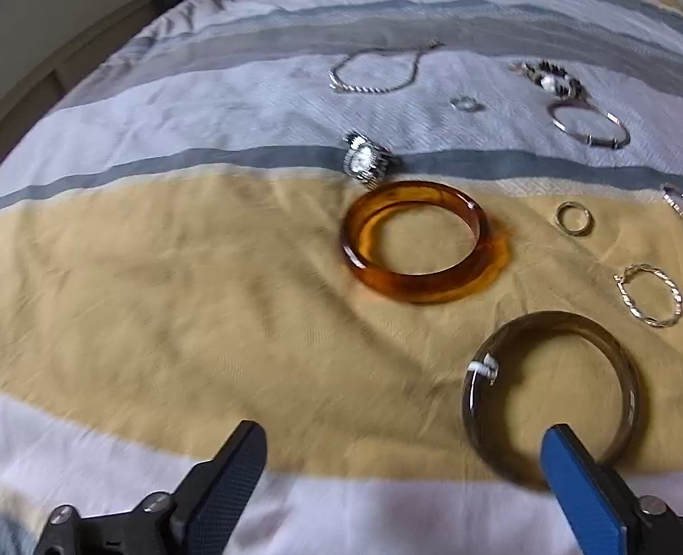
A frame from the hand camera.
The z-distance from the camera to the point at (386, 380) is 14.6 cm.
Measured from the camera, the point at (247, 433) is 9.8 cm away.
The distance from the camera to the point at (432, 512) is 11.3 cm.
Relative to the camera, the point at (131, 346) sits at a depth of 17.3 cm.
